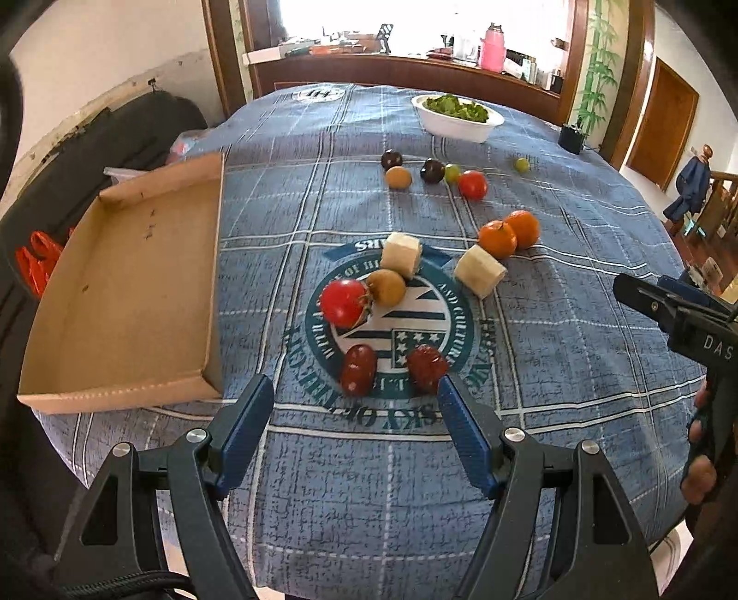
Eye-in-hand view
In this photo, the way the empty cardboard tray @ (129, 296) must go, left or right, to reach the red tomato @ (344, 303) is right.
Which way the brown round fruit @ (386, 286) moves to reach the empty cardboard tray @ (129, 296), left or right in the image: left.
